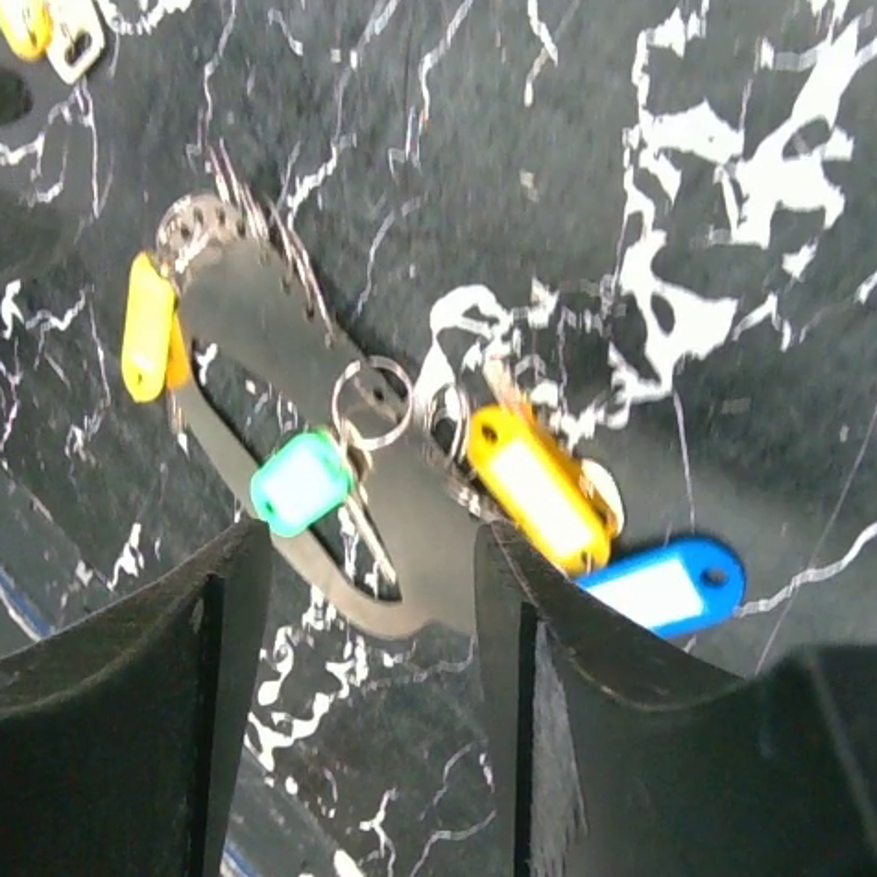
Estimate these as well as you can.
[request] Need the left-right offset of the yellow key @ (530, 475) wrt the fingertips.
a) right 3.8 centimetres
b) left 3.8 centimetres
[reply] a) right 3.8 centimetres
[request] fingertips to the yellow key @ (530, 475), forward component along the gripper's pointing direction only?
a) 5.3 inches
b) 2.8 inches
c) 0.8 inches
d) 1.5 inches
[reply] d) 1.5 inches
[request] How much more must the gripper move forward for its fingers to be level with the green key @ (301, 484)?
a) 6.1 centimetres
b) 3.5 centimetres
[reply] a) 6.1 centimetres
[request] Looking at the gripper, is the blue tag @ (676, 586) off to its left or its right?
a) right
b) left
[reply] a) right
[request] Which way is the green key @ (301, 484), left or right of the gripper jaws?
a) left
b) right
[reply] a) left
